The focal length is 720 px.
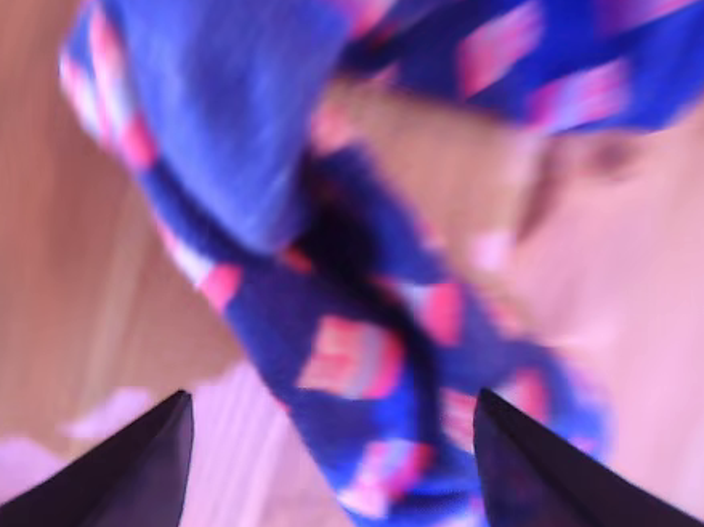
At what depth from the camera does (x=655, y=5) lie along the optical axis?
0.163 metres

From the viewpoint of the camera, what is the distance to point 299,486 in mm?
190

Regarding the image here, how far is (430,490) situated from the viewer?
0.461 ft

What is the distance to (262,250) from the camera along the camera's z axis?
12.3 centimetres

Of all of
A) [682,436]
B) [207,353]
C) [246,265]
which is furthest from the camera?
[682,436]

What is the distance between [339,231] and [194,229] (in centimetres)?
2.7

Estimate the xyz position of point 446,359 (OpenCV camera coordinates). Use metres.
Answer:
(0.017, 0.018, 0.134)

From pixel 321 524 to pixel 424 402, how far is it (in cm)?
7.7

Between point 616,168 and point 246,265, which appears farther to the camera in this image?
point 616,168

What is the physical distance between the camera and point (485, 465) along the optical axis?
0.125 meters

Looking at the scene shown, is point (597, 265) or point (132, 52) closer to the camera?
point (132, 52)

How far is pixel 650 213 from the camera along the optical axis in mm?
213

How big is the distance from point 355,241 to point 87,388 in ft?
0.248

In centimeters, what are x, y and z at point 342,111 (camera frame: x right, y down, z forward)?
(-0.2, -3.6, 17.1)

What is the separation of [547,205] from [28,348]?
135mm

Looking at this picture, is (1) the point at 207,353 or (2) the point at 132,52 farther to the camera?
(1) the point at 207,353

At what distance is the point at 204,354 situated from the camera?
172 millimetres

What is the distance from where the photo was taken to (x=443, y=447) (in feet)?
0.454

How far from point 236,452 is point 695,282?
14.6cm

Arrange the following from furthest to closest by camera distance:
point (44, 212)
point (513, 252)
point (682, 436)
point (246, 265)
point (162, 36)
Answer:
1. point (682, 436)
2. point (513, 252)
3. point (44, 212)
4. point (246, 265)
5. point (162, 36)

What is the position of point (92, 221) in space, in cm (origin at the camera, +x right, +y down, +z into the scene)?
(-5.6, -0.9, 15.5)

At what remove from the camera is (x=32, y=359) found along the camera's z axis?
0.515 feet
